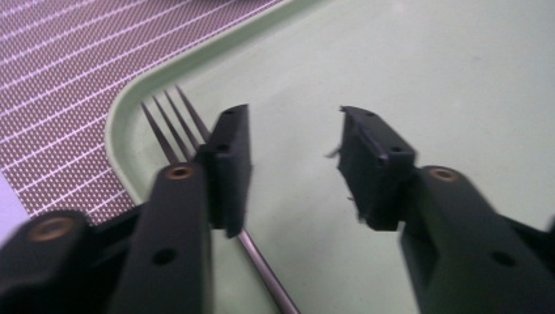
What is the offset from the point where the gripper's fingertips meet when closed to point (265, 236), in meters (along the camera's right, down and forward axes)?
(-0.011, 0.042, 0.027)

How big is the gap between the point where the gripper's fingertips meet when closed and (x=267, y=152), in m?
0.039

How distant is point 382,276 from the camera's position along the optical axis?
0.139 metres

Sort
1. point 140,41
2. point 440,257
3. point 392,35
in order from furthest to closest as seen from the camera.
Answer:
1. point 392,35
2. point 140,41
3. point 440,257

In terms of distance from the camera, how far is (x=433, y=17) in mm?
183

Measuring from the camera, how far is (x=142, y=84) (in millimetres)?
136

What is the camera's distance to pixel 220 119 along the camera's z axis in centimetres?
9.7

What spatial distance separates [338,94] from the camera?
15.9cm

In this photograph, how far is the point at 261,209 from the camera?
5.43 inches

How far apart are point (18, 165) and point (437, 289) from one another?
17.0 cm

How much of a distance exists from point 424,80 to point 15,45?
0.732 feet

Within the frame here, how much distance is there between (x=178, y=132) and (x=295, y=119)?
0.197ft

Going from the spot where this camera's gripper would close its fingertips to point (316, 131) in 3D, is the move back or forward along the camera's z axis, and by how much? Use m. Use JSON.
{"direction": "forward", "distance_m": 0.044}

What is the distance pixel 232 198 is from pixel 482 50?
0.194 metres

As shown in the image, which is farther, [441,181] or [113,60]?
[113,60]

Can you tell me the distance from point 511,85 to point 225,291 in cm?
20.8

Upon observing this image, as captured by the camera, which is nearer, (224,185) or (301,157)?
(224,185)

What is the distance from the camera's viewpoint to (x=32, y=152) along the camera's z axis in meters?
0.131

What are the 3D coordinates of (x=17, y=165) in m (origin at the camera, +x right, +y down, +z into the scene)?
(-0.119, 0.004, 0.129)

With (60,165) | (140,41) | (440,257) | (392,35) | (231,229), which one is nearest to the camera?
(440,257)

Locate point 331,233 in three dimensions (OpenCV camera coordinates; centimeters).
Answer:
(2.7, 3.8, 14.0)

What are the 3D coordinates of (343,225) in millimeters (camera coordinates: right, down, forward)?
(33, 34, 142)

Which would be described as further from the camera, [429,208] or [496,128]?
[496,128]

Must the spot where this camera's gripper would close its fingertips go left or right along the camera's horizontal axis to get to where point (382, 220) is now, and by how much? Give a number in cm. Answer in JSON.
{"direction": "right", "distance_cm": 2.8}

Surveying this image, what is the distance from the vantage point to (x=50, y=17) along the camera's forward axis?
14.9cm

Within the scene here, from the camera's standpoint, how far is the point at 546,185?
0.165 meters

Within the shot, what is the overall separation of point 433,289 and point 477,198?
0.98 inches
